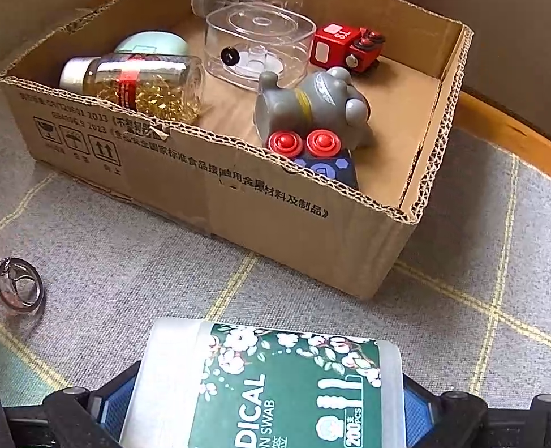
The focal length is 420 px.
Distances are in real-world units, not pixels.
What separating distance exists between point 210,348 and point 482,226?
0.228m

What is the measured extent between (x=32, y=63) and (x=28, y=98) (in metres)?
0.038

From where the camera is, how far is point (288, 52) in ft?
0.960

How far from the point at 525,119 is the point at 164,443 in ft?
4.734

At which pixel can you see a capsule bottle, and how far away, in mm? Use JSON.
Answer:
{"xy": [140, 83], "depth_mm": 238}

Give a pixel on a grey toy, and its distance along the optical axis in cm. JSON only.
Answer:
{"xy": [321, 109], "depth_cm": 23.6}

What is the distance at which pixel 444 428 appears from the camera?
0.235 feet

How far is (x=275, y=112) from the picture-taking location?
232 millimetres

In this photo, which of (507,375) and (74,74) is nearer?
(507,375)

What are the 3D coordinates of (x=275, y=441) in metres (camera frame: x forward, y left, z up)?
(0.092, 0.000, -0.052)

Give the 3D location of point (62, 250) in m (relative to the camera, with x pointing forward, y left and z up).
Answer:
(0.229, 0.127, -0.013)

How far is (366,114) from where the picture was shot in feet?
0.795

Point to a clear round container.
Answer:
[258,46]

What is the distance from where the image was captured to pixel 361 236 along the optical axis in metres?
0.179

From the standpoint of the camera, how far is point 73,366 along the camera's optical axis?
0.621 ft

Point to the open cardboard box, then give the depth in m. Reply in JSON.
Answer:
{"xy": [224, 202], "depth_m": 0.206}

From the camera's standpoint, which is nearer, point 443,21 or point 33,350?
point 33,350

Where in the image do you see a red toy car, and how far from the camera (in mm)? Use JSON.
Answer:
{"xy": [346, 46], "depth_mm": 307}

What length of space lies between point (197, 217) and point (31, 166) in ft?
0.464

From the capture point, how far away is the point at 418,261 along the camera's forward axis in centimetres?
24.6

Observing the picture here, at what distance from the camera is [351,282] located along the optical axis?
8.19 inches
